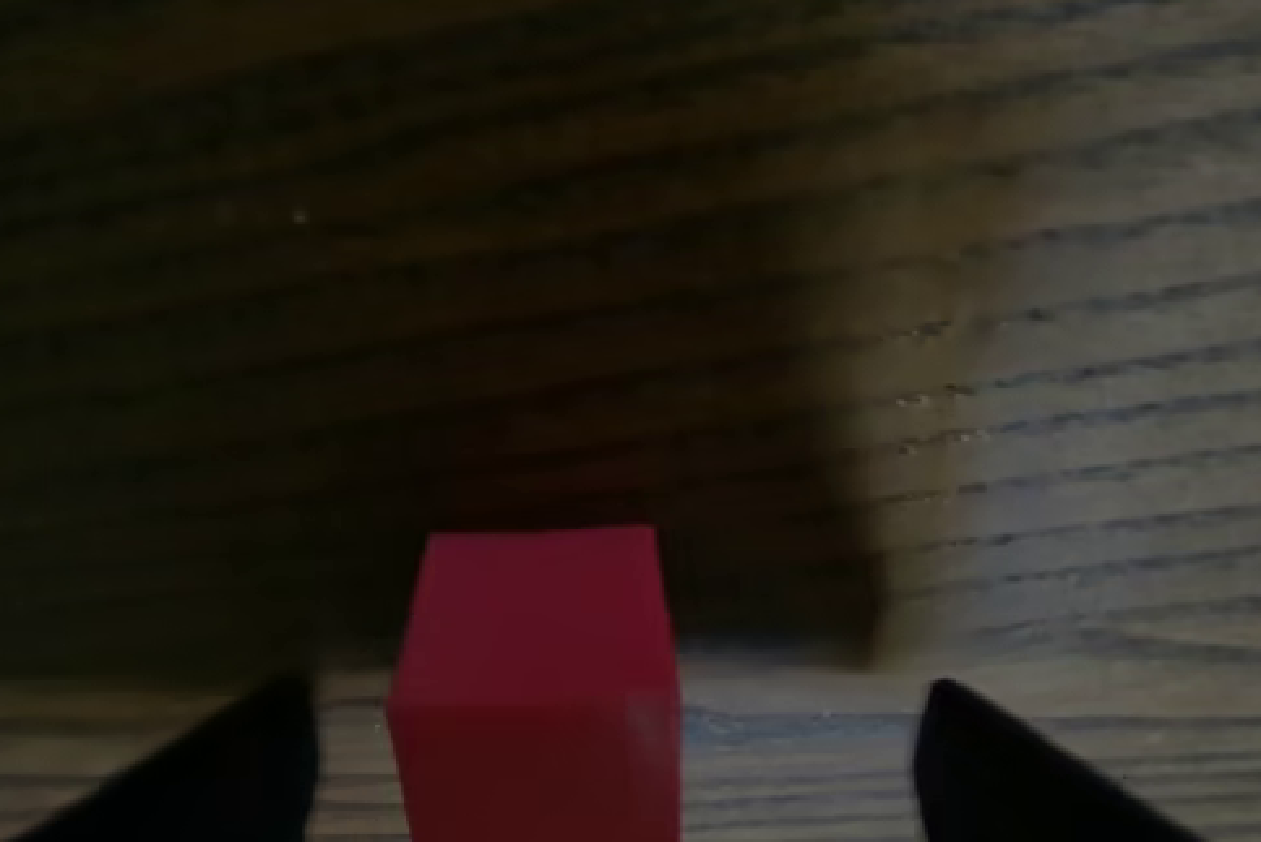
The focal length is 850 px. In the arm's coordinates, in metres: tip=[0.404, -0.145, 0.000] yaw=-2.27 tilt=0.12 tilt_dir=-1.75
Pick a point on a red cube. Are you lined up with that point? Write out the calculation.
Red cube: pixel (532, 710)
Spot straight below the gripper: (603, 686)
Offset right in the picture ≈ -0.007 m
Offset up in the picture ≈ 0.022 m (measured parallel to the ground, though from here the point appears below the landing spot)
Picture right, in the arm's axes = (cos(yaw), sin(yaw)) = (cos(-2.27), sin(-2.27)) = (-0.644, -0.765)
Picture up, in the arm's axes = (-sin(yaw), cos(yaw)) = (0.765, -0.644)
Move = offset right × picture right + offset up × picture up = -0.007 × (-0.644, -0.765) + 0.022 × (0.765, -0.644) = (0.021, -0.009) m
Target = tip + move = (0.404, -0.145) + (0.021, -0.009) = (0.425, -0.154) m
Distance to move = √(0.021² + (-0.009)²) = 0.023 m
Lined up (within 0.02 m)? 0.023 ≥ 0.02, so no
